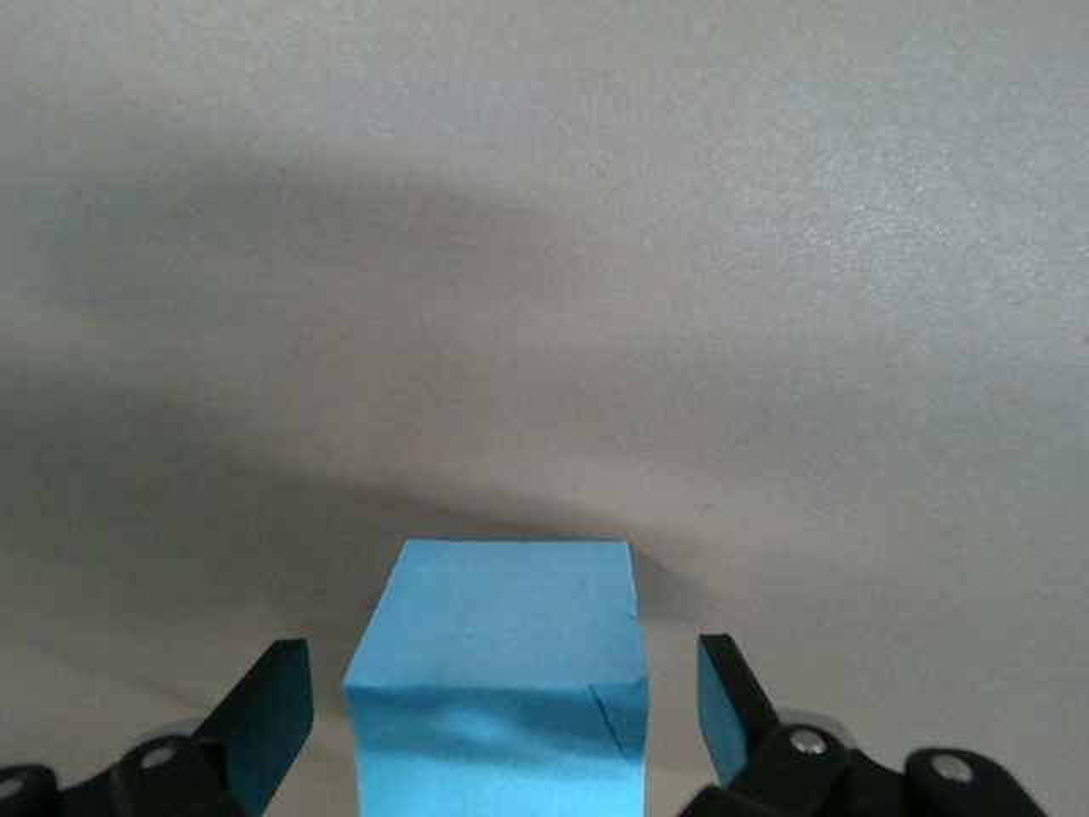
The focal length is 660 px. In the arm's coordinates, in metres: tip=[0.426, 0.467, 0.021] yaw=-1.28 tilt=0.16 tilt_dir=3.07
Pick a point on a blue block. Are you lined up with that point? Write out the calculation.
Blue block: pixel (497, 679)
Going straight down, the gripper lands at: (505, 650)
Gap right in the picture: about 0.003 m
Gap up in the picture: about 0.019 m (measured in the arm's xy plane; from this camera angle, the point appears below the landing spot)
Picture right, in the arm's axes = (cos(yaw), sin(yaw)) = (cos(-1.28), sin(-1.28)) = (0.287, -0.958)
Picture up, in the arm's axes = (-sin(yaw), cos(yaw)) = (0.958, 0.287)
Move = gap right * picture right + gap up * picture up = 0.003 * (0.287, -0.958) + 0.019 * (0.958, 0.287) = (0.019, 0.003) m
Goal = tip + move = (0.426, 0.467) + (0.019, 0.003) = (0.445, 0.470) m
Distance to move = sqrt(0.019^2 + 0.003^2) = 0.019 m
Lined up (within 0.02 m)? 0.019 < 0.02, so yes
